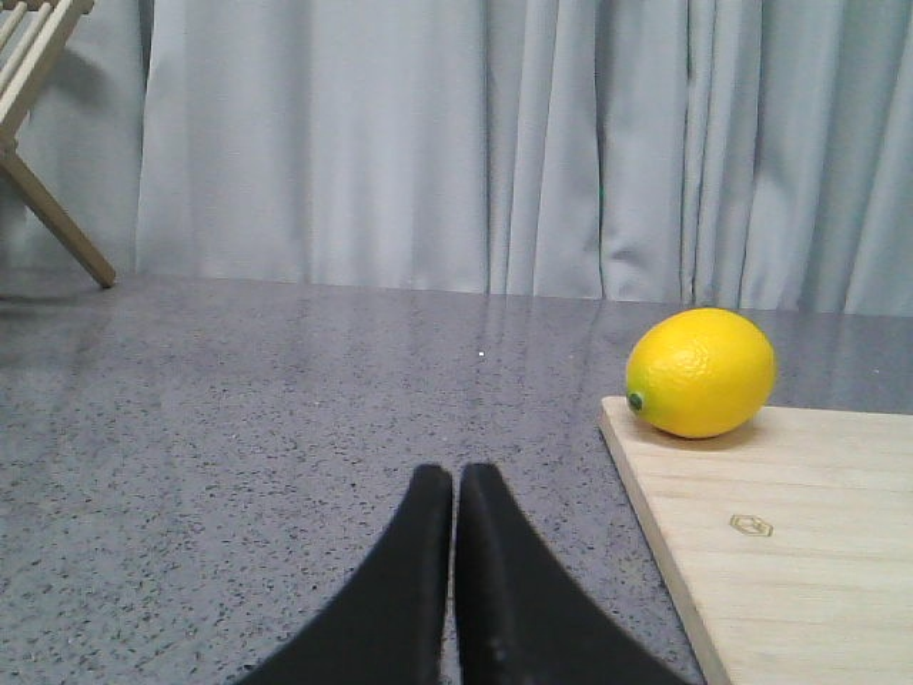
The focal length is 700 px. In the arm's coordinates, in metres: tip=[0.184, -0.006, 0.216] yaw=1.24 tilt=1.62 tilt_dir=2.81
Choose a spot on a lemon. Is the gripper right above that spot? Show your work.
Lemon: pixel (701, 370)
Spot straight below the gripper: below the image
Gap right in the image ≈ 0.131 m
Gap up in the image ≈ 0.222 m
Image right, in the arm's axes = (cos(yaw), sin(yaw)) = (cos(1.24), sin(1.24)) = (0.325, 0.946)
Image up, in the arm's axes = (-sin(yaw), cos(yaw)) = (-0.946, 0.325)
Move = gap right · image right + gap up · image up = 0.131 · (0.325, 0.946) + 0.222 · (-0.946, 0.325) = (-0.167, 0.196) m
New position = tip + move = (0.184, -0.006) + (-0.167, 0.196) = (0.017, 0.190) m
Distance to move = √((-0.167)² + 0.196²) = 0.257 m
Lined up (within 0.02 m)? 0.257 ≥ 0.02, so no
